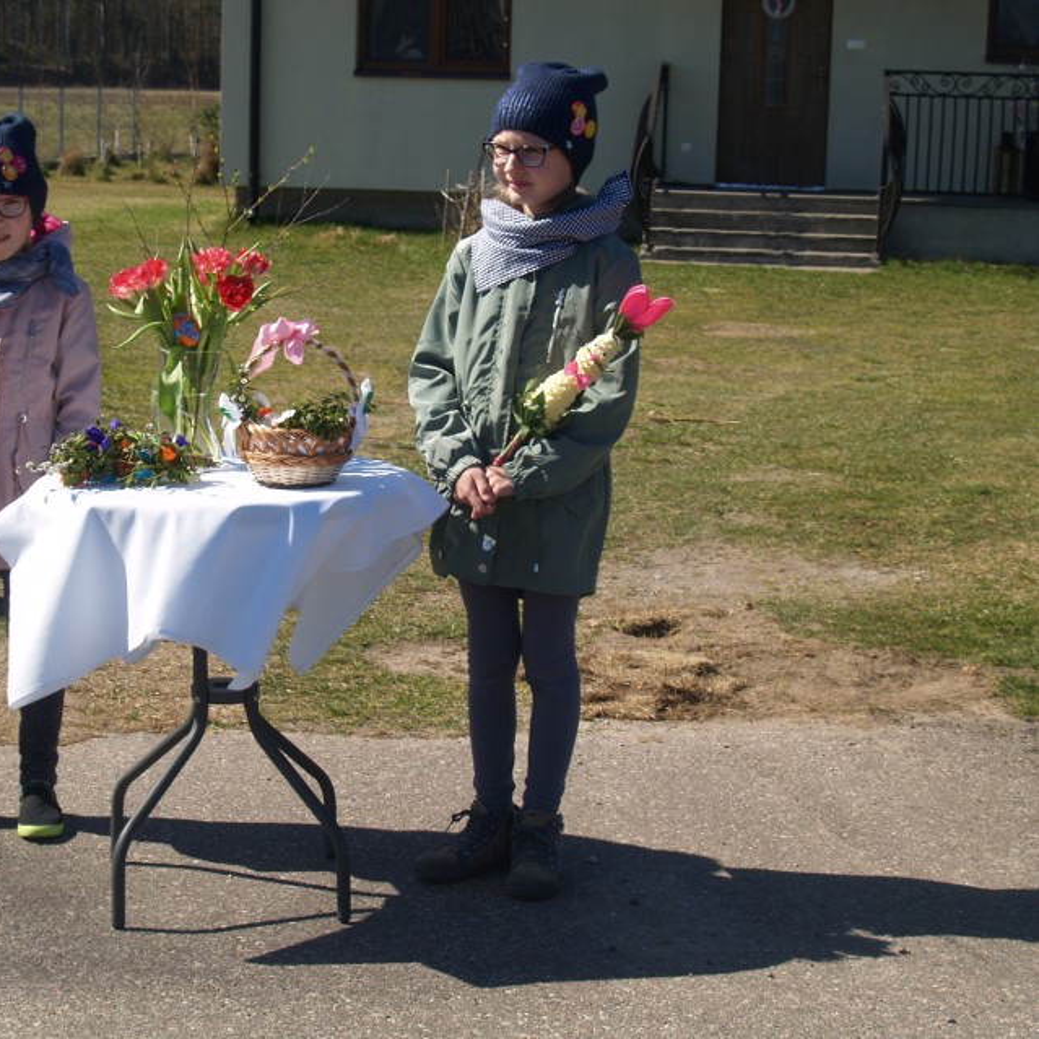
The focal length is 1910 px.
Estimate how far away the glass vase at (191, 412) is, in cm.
482.8
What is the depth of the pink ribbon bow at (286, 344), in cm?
470.3
